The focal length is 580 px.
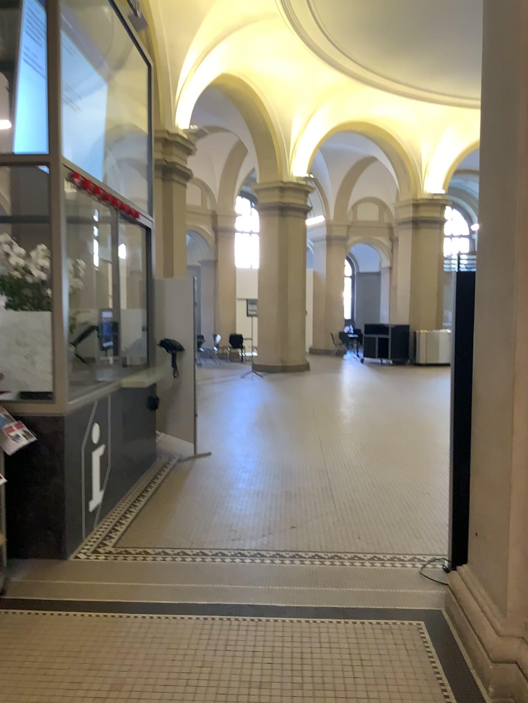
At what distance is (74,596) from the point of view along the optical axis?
124 inches

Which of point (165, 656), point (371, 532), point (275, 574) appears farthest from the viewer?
point (371, 532)

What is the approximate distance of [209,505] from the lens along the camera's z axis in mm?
4531

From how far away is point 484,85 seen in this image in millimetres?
2590

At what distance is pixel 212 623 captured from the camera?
2.88 meters

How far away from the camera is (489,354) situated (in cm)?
270

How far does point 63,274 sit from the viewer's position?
3.61 m

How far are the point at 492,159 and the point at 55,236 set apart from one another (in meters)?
2.48

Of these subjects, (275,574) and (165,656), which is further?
(275,574)

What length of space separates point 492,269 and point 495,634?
1575 millimetres

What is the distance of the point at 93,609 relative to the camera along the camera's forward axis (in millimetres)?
3021

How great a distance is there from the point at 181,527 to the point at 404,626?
1.79m

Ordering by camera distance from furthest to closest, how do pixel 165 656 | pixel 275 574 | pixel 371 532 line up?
pixel 371 532, pixel 275 574, pixel 165 656

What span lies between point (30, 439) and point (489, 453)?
2.58 meters

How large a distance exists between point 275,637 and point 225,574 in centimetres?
72

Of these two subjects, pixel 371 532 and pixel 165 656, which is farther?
pixel 371 532

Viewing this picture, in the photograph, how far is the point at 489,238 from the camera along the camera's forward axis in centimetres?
269

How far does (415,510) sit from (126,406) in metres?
2.45

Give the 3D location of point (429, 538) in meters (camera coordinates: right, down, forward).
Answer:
(1.12, 1.32, 3.95)

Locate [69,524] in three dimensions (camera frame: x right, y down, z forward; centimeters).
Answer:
(-122, 114, 367)

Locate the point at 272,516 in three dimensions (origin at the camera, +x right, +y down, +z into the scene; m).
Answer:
(0.07, 1.28, 4.34)

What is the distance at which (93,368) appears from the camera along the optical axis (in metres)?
4.60
